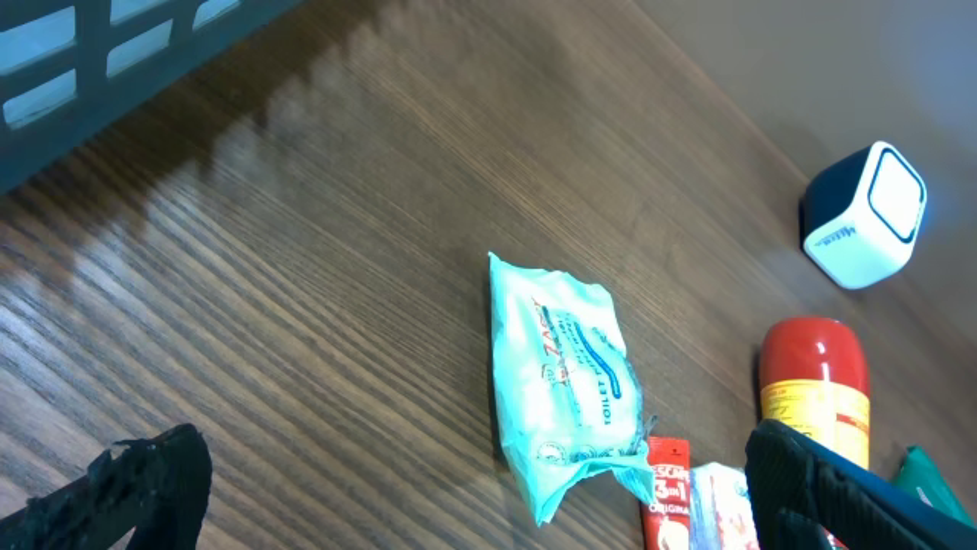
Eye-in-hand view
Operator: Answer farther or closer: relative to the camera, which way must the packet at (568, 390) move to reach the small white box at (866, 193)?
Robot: farther
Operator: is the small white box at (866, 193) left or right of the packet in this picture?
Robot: right
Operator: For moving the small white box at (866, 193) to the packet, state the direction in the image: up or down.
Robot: down
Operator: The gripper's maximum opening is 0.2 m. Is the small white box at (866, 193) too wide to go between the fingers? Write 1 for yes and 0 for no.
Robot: 0
